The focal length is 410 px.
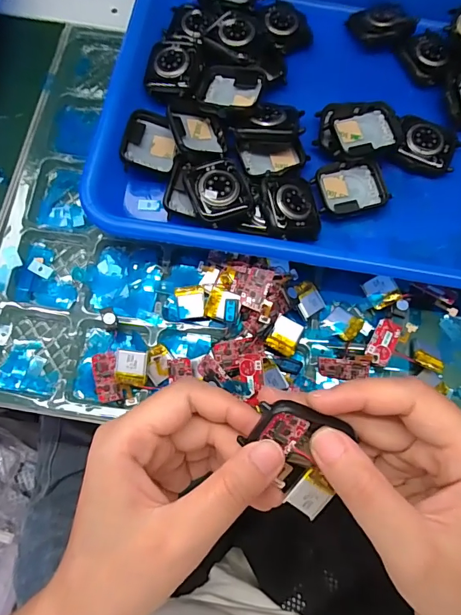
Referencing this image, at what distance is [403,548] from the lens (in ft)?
0.504

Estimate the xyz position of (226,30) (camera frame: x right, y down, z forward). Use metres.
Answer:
(-0.002, -0.187, 0.280)

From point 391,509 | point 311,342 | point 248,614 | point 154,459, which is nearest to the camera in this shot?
point 391,509

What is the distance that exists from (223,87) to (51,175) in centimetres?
13.2

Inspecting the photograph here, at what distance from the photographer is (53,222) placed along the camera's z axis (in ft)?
0.907

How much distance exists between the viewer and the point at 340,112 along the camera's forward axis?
0.274 metres

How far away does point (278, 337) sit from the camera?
9.69 inches

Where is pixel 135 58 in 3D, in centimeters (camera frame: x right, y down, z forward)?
(-6.2, -16.2, 26.9)

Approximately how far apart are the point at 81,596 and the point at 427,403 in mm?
158

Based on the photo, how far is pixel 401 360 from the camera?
0.249 metres

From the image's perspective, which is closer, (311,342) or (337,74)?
(311,342)

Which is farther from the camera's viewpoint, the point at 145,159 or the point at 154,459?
the point at 145,159

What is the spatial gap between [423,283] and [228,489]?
181 millimetres

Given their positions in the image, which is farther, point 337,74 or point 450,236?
point 337,74

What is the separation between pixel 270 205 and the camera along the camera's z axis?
251mm

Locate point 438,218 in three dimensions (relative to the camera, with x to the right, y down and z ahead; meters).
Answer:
(0.137, -0.059, 0.273)

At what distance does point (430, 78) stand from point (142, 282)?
249mm

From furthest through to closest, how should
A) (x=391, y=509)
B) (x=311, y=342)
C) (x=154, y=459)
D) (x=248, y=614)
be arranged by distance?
(x=248, y=614), (x=311, y=342), (x=154, y=459), (x=391, y=509)

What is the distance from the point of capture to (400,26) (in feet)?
0.983

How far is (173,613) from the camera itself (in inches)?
10.75

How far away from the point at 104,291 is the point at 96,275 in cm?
1.3

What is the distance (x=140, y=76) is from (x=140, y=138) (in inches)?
1.59

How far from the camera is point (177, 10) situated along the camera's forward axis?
11.93 inches
